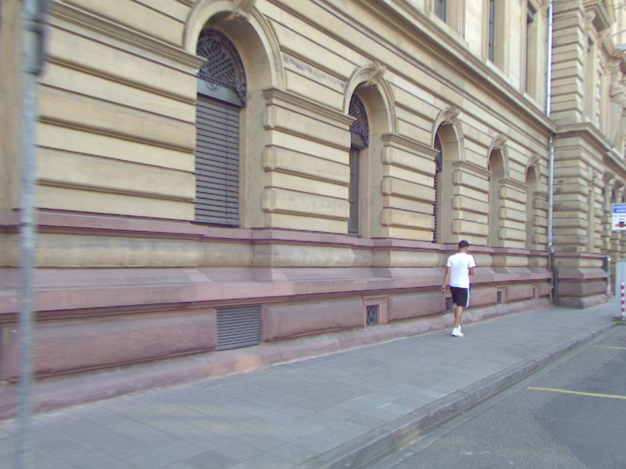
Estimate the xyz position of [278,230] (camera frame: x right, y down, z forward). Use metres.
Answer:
(-0.47, -0.04, 7.61)

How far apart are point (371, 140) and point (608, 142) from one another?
15.4 metres

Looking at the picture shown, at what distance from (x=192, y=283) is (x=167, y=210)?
2.67ft

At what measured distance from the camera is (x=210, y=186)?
7.35 meters

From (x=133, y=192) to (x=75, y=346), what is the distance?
1667 mm

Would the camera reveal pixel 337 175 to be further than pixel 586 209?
No

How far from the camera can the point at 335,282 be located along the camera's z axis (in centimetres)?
849

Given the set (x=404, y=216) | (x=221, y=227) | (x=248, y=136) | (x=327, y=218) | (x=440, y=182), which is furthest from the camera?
(x=440, y=182)

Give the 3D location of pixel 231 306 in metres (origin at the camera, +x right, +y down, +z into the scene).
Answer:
(-0.99, 0.84, 6.84)

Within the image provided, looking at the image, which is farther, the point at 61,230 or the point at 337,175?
the point at 337,175

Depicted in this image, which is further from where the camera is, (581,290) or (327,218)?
(581,290)

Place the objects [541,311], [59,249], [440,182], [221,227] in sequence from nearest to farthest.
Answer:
[59,249], [221,227], [440,182], [541,311]

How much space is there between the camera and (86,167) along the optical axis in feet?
17.2

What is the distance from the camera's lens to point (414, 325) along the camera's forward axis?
35.1 ft

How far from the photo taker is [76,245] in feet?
16.7

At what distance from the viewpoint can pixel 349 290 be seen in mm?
9011

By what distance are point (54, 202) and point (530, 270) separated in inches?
583

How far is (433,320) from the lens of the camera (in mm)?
11506

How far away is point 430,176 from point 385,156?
173 cm

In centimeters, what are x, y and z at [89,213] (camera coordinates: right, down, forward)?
(-211, -19, 524)

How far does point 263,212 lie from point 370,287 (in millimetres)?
2598

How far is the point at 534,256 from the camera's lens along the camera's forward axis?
1912 centimetres

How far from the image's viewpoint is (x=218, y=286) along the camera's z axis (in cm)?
644
